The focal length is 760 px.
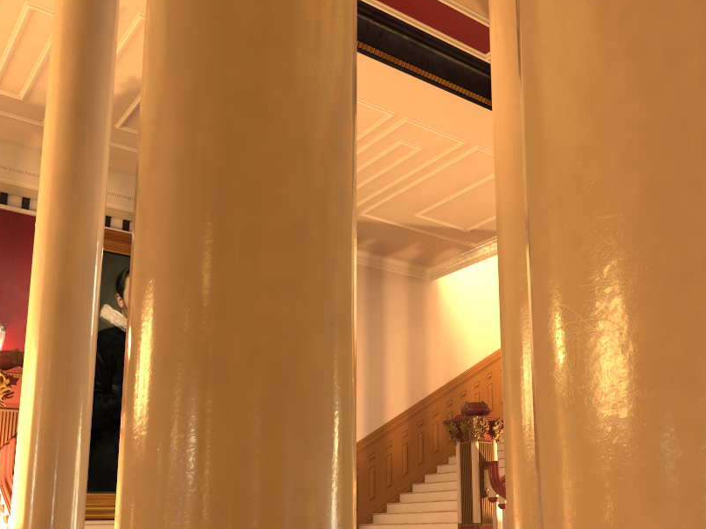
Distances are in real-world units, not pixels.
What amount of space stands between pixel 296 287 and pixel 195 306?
140 millimetres

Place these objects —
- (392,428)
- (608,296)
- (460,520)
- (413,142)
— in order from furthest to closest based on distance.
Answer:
(392,428) > (413,142) > (460,520) > (608,296)

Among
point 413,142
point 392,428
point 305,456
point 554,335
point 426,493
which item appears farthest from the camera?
point 392,428

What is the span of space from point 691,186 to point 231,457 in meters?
0.72

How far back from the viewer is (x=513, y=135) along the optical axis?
176cm

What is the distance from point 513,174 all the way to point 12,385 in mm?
4250

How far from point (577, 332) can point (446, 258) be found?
1198cm

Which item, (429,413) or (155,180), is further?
(429,413)

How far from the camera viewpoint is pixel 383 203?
10.3m

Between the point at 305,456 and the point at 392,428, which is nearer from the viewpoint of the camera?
the point at 305,456

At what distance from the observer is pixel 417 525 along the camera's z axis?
9.60 meters

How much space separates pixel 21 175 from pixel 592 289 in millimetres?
9236

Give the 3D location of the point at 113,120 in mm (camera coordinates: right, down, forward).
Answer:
(-2495, -1467, 8381)

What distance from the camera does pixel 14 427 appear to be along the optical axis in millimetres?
4951

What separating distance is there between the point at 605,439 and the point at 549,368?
0.08 m

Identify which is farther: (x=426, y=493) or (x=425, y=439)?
(x=425, y=439)

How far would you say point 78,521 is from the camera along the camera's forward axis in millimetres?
3827

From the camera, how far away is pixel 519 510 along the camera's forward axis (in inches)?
59.2

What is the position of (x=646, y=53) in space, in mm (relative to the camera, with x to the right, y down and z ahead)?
(167, -120, 450)

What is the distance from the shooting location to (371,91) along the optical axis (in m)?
7.83

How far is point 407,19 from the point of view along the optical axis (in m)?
6.59

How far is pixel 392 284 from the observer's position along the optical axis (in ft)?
40.3

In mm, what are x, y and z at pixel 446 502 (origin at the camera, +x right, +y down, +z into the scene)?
(1313, 3228, 9970)
